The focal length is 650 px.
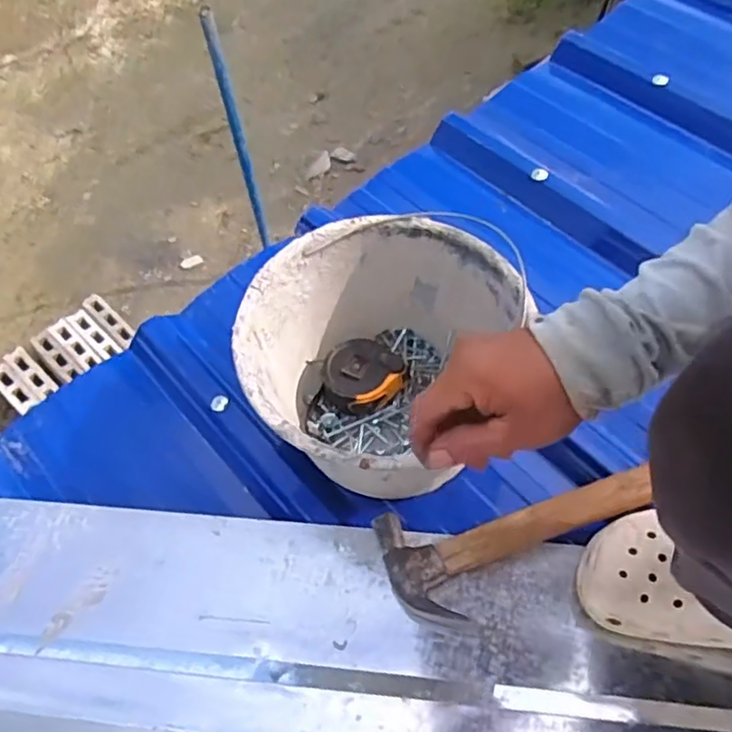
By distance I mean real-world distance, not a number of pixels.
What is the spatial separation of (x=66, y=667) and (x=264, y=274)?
391 millimetres

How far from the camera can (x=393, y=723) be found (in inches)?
20.61

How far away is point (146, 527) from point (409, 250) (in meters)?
0.379

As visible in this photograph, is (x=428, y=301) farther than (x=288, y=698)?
Yes

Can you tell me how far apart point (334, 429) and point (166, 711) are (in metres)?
0.295

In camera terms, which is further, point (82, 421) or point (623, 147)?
point (623, 147)

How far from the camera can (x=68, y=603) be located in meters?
0.603

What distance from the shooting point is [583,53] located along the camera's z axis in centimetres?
96.6

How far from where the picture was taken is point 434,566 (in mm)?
581

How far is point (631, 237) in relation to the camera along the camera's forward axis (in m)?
0.801

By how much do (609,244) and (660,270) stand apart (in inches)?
17.50

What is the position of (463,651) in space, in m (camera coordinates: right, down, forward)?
(0.085, 0.248, 0.561)

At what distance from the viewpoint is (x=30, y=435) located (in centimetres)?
72.4

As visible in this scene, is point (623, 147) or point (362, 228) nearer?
point (362, 228)

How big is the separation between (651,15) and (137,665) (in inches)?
43.76

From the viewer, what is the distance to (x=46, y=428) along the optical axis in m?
0.729

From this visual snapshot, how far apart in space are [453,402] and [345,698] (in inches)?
12.00

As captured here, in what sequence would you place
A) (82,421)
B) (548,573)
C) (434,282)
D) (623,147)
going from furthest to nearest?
(623,147)
(82,421)
(434,282)
(548,573)

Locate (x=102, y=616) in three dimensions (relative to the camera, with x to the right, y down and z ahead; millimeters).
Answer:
(-243, 232, 593)

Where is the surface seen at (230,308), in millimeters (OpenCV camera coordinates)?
(-169, -72, 807)

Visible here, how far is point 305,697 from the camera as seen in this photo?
0.540 meters

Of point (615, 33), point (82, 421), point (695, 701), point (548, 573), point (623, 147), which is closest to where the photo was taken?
point (695, 701)

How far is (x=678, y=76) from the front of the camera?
0.935 meters
